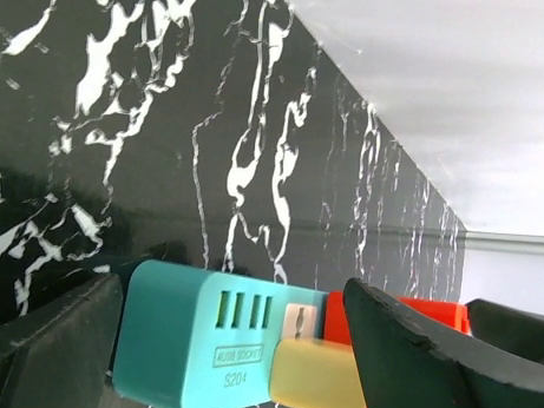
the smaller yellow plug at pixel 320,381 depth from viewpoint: 176 mm
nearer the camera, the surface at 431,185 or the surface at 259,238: the surface at 259,238
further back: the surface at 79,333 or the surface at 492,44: the surface at 492,44
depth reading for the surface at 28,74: 123 mm
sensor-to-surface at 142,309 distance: 148 mm
